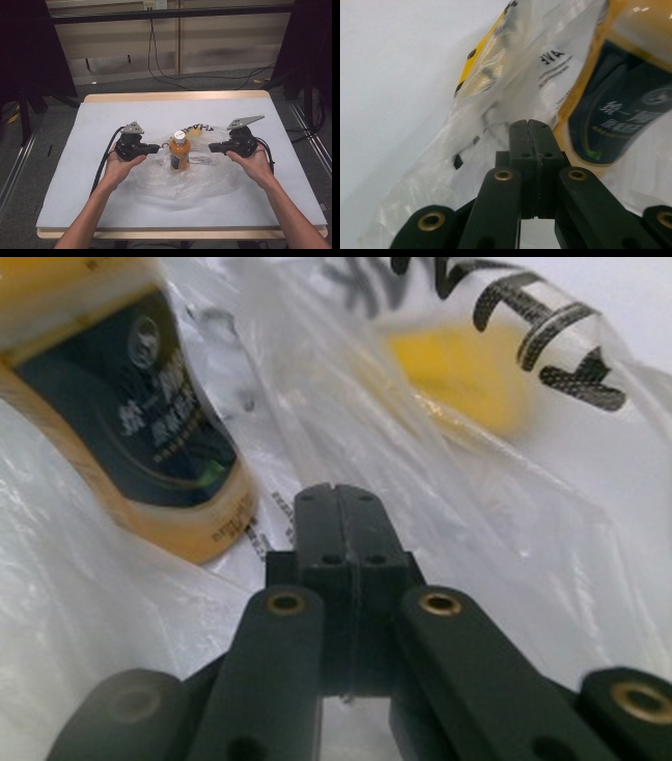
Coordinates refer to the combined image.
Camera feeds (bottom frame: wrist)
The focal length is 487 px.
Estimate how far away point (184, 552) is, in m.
0.182
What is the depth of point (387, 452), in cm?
20.1
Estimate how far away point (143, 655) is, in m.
0.174
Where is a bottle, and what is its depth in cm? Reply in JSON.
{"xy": [119, 395], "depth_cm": 12.8}
